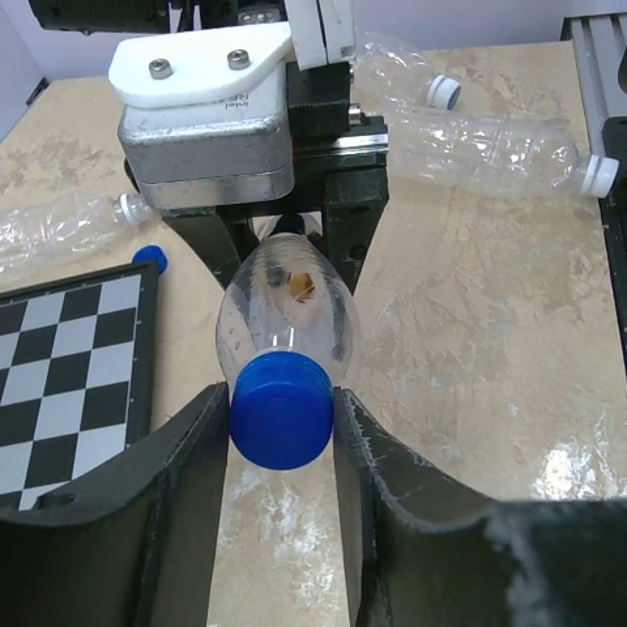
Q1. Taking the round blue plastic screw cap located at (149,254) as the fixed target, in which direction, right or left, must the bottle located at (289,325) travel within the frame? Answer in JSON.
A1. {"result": "left"}

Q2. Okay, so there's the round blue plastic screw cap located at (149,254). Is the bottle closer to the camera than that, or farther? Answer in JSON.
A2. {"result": "closer"}

